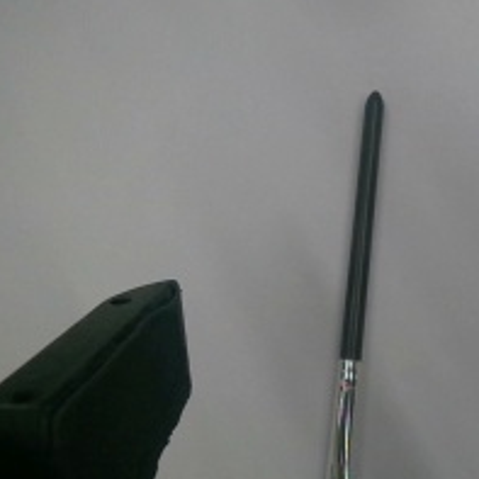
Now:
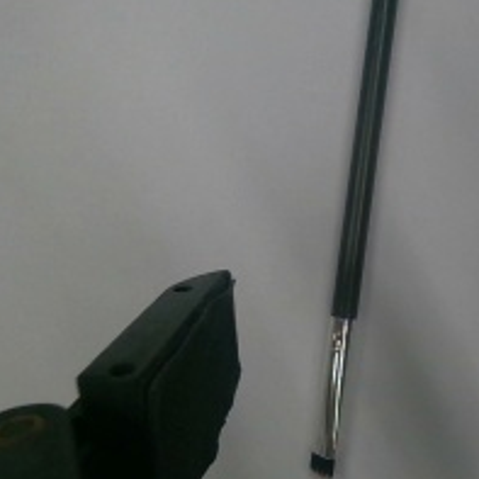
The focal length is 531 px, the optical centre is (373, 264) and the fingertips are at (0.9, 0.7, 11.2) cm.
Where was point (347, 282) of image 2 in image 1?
[352, 328]
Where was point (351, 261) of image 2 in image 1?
[355, 308]
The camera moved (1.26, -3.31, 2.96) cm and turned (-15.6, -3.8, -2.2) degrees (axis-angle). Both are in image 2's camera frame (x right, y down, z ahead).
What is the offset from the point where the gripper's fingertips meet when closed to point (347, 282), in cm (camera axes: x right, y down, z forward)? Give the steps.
Match in image 1: (352, 328)
Lens distortion: small
Without the rotation = (352, 328) rotated by (15.6, 3.8, 2.2) degrees = (388, 182)
Parallax in y = 182 − 282 = -100 px
Pixels from centre = 182 − 264 = -82 px
Depth = (focal length × move down − pixels from centre × move ahead) / parallax = (531 × (-3.31) − (-82) × 2.96) / (-100) = (-1757.61 − (-242.72)) / (-100) = -1514.89 / (-100) = 15.1 cm
Right of the camera = (x − centre x) × depth / focal length = (347 − 373) × 15.1 / 531 = -0.7 cm
Down from the camera = (y − centre y) × depth / focal length = (282 − 264) × 15.1 / 531 = 0.5 cm
From the fingertips = (right, down, depth) − fingertips = (-0.7, 0.5, 15.1) − (0.9, 0.7, 11.2) = (-1.6, -0.2, 3.9) cm
If I closed now, would that point be between the fingertips? no
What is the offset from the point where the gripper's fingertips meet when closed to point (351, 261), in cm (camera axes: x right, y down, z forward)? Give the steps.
Match in image 1: (355, 308)
Lens distortion: small
Without the rotation = (355, 308) rotated by (15.6, 3.8, 2.2) degrees = (392, 162)
Parallax in y = 162 − 261 = -99 px
Pixels from centre = 162 − 264 = -102 px
Depth = (focal length × move down − pixels from centre × move ahead) / parallax = (531 × (-3.31) − (-102) × 2.96) / (-99) = (-1757.61 − (-301.92)) / (-99) = -1455.69 / (-99) = 14.7 cm
Right of the camera = (x − centre x) × depth / focal length = (351 − 373) × 14.7 / 531 = -0.6 cm
Down from the camera = (y − centre y) × depth / focal length = (261 − 264) × 14.7 / 531 = -0.1 cm
From the fingertips = (right, down, depth) − fingertips = (-0.6, -0.1, 14.7) − (0.9, 0.7, 11.2) = (-1.5, -0.8, 3.5) cm
If I closed now, would that point be between the fingertips? no
